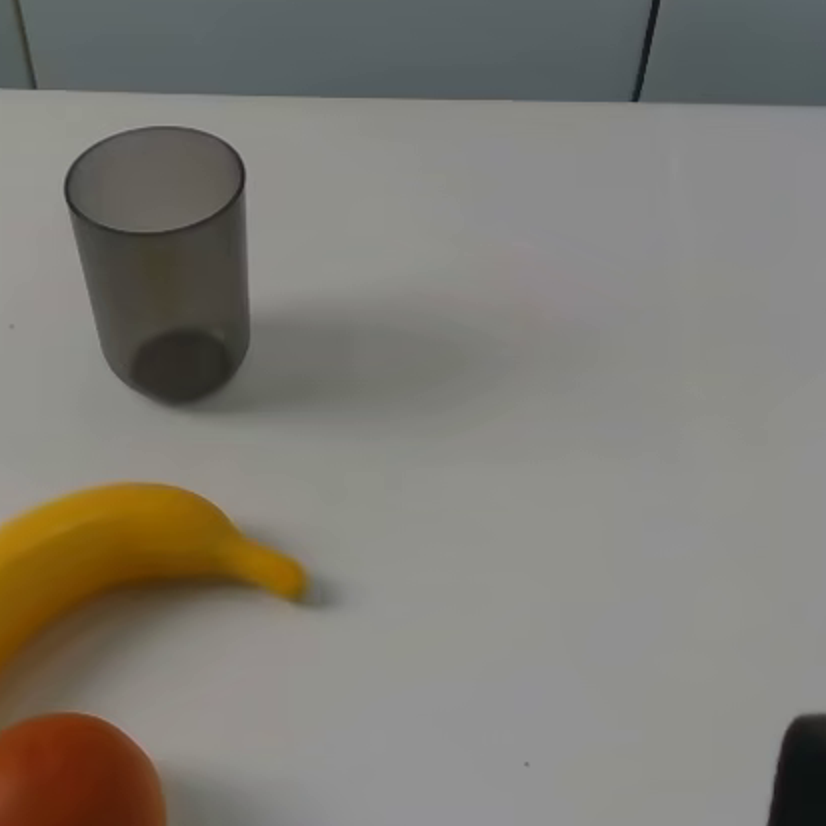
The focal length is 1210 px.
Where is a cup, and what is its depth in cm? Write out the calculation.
Pixel: (153, 193)
Endpoints: (153, 129), (160, 400)
Size in the image = √((160 - 153)² + (400 - 129)²) = 271 px
Physical size ≈ 10.6 cm
Distance = focal length · physical size / size in the image = 1210 · 10.6 / 271 = 47.3 cm
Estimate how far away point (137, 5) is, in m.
0.707
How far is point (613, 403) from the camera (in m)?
0.494
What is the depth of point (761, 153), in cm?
59.9
